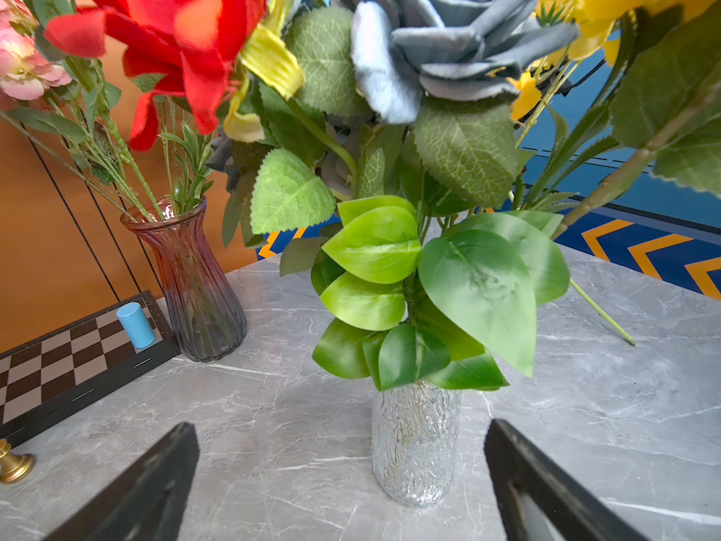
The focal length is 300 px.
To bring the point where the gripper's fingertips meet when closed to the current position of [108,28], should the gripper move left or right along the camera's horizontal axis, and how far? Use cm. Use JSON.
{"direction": "left", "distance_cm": 6.6}

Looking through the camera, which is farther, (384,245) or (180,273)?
(180,273)

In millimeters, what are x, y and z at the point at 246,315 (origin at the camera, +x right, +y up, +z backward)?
(-203, -75, -523)

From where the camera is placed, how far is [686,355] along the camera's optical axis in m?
0.422

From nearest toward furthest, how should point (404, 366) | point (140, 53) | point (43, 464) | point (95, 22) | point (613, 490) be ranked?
point (95, 22), point (140, 53), point (404, 366), point (613, 490), point (43, 464)

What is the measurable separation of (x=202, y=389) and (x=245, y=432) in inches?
3.84

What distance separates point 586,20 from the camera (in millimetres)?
135

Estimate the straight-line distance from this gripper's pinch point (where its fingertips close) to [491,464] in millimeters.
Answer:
47

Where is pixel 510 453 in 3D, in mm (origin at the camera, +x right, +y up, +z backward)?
(42, -49, -90)

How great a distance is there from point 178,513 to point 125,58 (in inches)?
5.48

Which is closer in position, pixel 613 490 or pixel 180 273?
pixel 613 490

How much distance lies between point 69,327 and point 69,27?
56.4cm

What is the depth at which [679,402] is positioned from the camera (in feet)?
1.217

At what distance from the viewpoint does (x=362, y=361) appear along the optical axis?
0.573 feet

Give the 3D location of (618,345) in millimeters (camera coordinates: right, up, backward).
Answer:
(352, -96, -439)

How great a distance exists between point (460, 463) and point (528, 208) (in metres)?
0.267

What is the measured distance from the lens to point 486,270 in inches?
5.43

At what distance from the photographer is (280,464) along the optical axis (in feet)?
1.074

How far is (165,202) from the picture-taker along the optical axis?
0.371m

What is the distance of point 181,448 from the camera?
0.082 meters

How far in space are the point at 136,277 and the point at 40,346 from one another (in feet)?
0.557

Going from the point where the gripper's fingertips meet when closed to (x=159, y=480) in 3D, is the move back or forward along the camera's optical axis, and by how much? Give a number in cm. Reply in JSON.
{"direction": "back", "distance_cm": 2.4}

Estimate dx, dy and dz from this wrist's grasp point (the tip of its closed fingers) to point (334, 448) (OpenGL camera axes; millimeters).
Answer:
(-25, -137, -243)

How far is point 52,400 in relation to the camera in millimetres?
359

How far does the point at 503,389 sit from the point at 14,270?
745 millimetres

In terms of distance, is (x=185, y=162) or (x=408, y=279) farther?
(x=185, y=162)

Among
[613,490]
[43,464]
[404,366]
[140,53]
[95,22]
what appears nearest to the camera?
[95,22]
